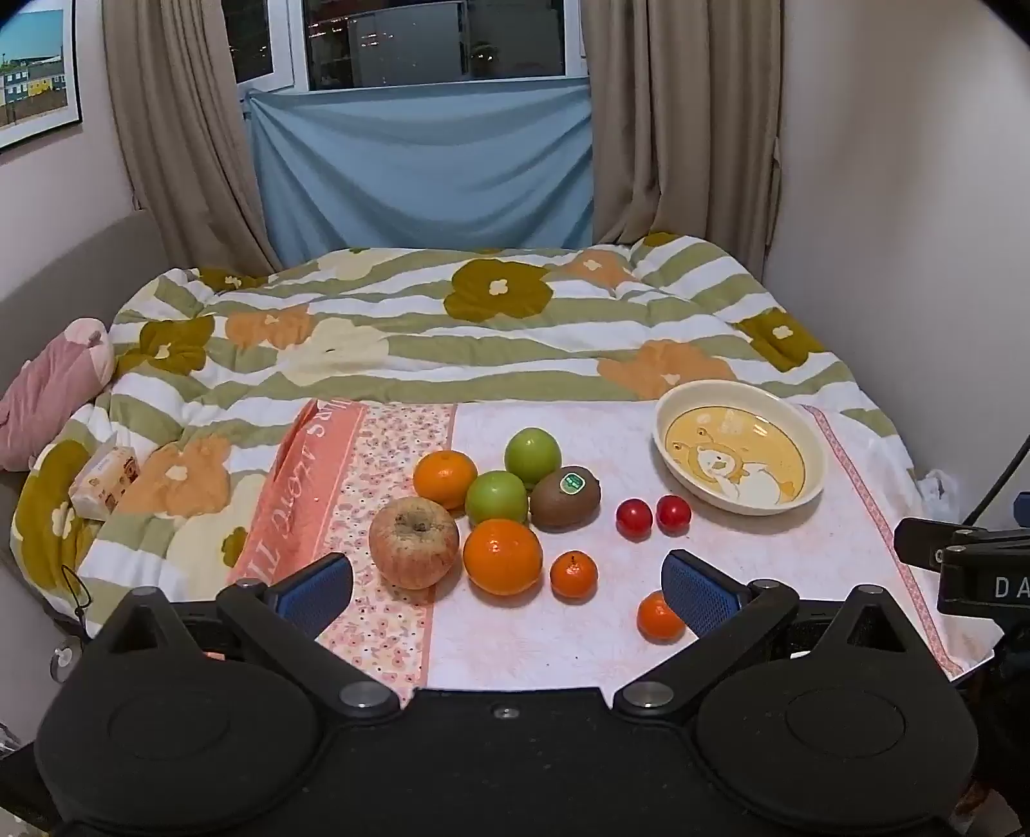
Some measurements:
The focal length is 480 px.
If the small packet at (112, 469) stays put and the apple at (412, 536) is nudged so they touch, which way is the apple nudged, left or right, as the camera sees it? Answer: left
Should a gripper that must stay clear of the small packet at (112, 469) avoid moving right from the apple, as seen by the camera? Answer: no
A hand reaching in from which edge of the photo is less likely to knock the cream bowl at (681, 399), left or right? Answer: left
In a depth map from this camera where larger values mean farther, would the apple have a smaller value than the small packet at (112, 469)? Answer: yes
